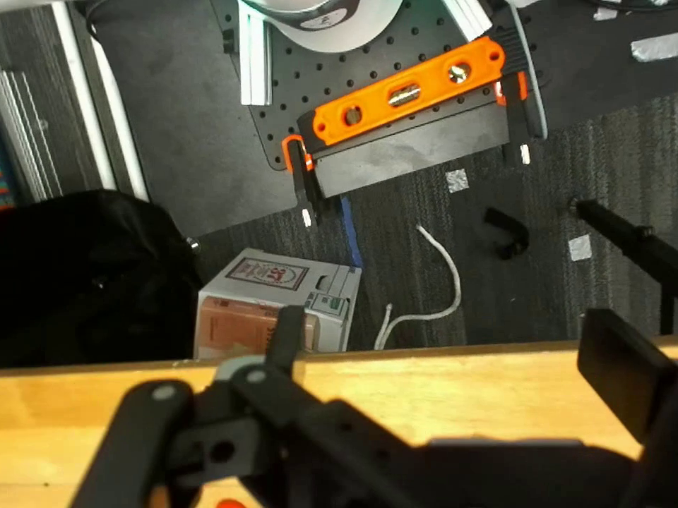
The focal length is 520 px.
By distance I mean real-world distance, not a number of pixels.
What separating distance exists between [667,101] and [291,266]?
3.136 ft

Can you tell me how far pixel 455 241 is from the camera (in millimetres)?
1329

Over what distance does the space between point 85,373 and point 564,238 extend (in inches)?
43.51

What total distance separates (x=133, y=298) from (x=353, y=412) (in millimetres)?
1366

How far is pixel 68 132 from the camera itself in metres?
1.453

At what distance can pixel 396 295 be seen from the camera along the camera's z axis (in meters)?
1.408

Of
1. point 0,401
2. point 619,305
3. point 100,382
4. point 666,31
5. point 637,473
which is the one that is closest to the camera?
point 637,473

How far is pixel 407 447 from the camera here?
85mm

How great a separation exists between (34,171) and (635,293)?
5.362 ft

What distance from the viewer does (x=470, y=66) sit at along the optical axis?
1.630 feet

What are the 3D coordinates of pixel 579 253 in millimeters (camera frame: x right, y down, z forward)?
(597, -1, 1277)

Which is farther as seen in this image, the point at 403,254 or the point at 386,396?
the point at 403,254

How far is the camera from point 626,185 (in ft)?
3.978

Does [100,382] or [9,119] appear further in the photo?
[9,119]

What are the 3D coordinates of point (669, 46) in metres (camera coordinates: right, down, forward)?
(0.306, -0.193, 0.476)

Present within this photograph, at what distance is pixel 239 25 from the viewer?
543mm

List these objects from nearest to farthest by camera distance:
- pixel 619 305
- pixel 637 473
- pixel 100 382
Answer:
pixel 637 473, pixel 100 382, pixel 619 305

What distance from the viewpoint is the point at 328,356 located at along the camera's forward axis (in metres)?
0.504

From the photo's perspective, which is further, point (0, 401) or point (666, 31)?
point (0, 401)

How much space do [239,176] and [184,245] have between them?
92.3cm

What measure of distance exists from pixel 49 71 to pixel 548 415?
1.497 m

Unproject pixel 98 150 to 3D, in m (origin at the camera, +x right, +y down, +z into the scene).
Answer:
(-0.660, -0.284, 1.440)

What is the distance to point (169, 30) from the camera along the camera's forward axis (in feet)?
1.884
